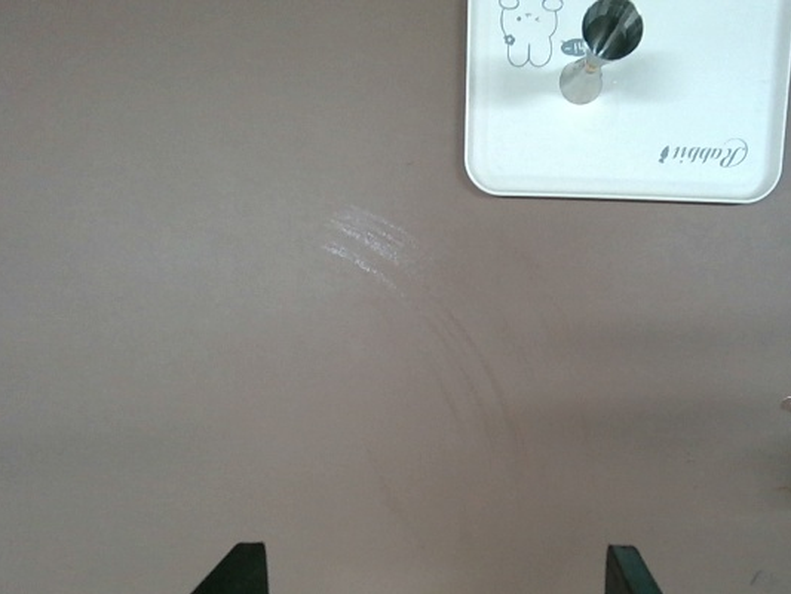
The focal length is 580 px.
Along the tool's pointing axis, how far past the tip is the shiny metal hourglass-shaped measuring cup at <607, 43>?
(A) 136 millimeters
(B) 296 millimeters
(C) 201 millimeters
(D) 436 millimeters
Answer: B
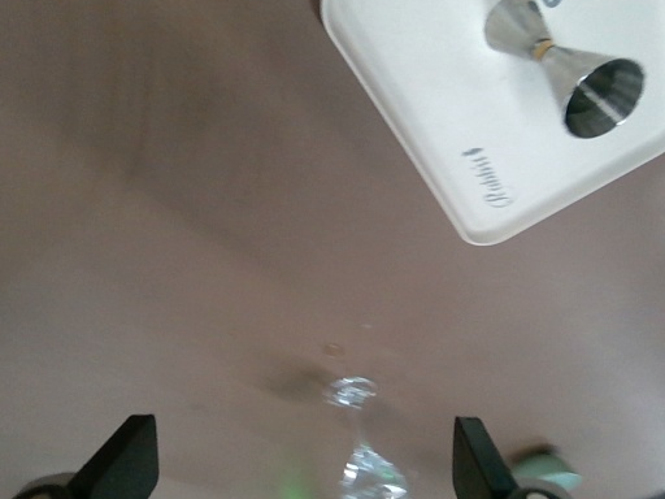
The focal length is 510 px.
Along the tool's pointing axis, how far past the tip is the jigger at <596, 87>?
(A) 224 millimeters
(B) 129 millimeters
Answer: B
